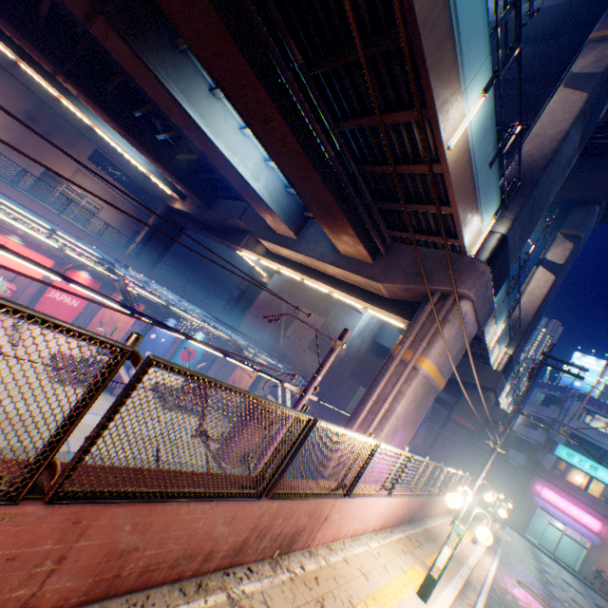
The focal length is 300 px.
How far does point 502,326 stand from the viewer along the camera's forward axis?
19094 mm

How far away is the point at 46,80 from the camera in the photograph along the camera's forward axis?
20.2m

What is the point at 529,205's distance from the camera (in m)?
12.3

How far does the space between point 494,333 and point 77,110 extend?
32.8 m

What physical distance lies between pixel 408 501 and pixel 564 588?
19.5m

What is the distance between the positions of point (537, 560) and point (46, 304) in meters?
38.9

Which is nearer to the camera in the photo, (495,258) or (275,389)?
(495,258)

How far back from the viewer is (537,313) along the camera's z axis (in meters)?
22.6

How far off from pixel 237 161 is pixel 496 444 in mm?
16827

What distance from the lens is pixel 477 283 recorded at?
441 inches

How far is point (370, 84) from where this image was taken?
89.4 inches

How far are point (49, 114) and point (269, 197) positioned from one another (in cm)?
3342

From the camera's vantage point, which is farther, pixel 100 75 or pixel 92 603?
pixel 100 75

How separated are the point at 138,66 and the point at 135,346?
13.1 m

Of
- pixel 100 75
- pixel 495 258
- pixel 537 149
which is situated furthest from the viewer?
pixel 100 75

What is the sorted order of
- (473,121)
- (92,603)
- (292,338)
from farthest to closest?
(292,338) > (473,121) > (92,603)

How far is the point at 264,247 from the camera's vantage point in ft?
69.3

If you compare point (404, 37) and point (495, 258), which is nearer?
point (404, 37)

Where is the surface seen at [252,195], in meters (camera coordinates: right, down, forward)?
(-2.65, -5.56, 15.55)

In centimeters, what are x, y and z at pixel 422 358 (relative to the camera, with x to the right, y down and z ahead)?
(435, 201, 1118)

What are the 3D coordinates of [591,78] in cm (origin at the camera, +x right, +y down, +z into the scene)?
(1220, -958, 1291)

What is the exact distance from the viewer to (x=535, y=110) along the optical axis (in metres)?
20.0

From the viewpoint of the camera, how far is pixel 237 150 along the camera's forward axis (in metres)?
13.4
